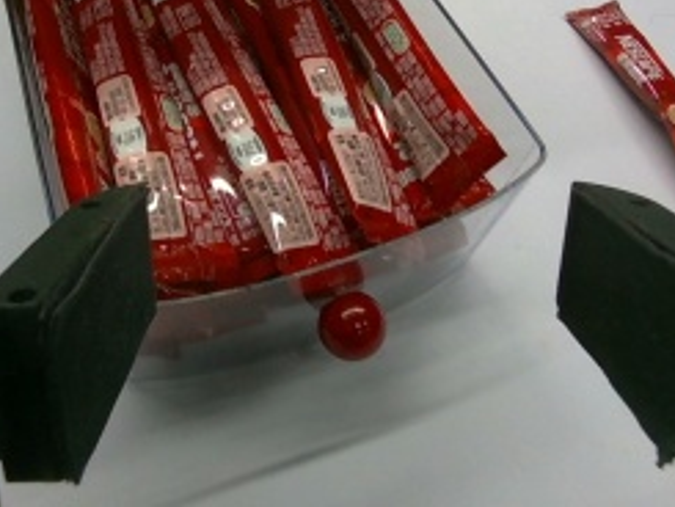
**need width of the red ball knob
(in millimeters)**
17 mm.

